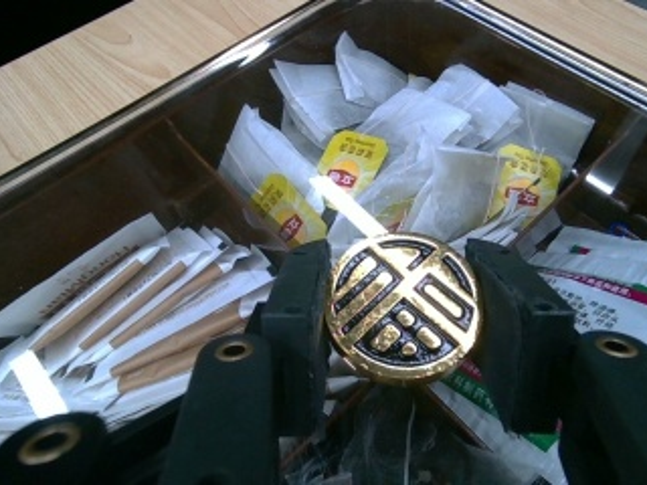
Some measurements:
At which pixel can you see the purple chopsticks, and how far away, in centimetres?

purple chopsticks not visible

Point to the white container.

no white container in this image

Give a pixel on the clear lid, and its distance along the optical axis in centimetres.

no clear lid in this image

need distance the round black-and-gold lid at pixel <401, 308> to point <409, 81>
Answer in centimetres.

14.9

